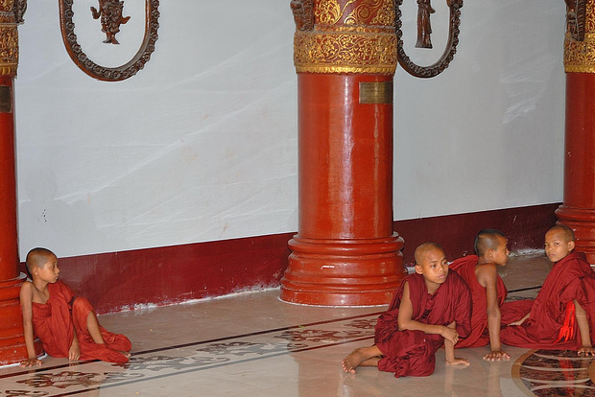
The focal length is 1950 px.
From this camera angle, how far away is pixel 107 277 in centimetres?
1274

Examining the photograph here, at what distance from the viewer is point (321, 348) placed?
437 inches

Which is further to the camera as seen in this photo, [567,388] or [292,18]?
[292,18]

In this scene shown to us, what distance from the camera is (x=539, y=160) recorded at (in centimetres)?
1799

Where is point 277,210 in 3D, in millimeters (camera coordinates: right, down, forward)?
(-146, 89, 14433)

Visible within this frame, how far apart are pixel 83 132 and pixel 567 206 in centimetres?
589

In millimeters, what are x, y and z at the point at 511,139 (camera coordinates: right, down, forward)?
(1910, -528, 17428)

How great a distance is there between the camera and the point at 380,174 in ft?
44.7

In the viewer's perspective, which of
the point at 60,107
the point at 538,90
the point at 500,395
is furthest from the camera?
the point at 538,90

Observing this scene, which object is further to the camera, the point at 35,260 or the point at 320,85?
the point at 320,85

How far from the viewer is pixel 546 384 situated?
9.64 metres

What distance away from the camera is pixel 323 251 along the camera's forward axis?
13.5m

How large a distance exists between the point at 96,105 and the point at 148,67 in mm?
586

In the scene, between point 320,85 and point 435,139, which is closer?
point 320,85

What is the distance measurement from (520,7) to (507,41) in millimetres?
380

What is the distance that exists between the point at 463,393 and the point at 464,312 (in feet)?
3.61

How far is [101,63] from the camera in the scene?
1244 centimetres

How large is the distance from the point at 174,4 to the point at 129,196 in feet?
4.35

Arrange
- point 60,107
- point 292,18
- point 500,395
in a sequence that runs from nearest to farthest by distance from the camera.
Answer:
point 500,395
point 60,107
point 292,18

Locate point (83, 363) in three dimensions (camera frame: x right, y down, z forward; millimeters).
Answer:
(-1152, 890, 10476)

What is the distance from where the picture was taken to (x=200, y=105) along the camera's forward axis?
530 inches

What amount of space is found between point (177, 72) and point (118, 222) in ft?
3.72

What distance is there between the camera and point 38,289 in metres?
10.7
